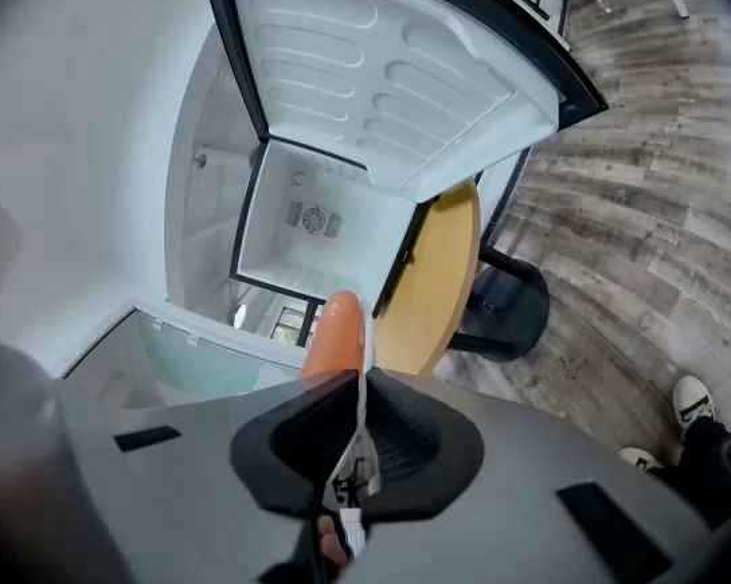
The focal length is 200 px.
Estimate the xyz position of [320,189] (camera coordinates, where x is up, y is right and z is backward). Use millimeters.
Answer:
(354, -159, -643)

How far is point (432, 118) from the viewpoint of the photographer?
23.0cm

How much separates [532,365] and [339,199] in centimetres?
108.9

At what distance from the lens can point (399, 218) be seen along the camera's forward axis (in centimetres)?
57.9

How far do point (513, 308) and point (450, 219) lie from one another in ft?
2.645

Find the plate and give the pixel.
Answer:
[363,392]

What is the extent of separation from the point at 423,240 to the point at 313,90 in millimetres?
422

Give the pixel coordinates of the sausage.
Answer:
(336, 336)

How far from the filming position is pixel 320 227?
2.296 feet

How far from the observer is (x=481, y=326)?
1105 millimetres

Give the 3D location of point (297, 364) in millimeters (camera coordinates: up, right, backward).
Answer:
(-547, -502, -1450)

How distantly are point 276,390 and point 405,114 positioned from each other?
0.362 metres

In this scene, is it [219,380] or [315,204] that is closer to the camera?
[315,204]

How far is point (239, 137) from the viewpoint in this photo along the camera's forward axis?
2348 millimetres

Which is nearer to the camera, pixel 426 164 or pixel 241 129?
pixel 426 164

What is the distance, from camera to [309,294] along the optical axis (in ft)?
1.903

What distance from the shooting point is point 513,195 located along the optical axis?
103.1 cm

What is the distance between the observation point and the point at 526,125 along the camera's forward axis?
0.510 ft

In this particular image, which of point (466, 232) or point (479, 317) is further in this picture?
point (479, 317)
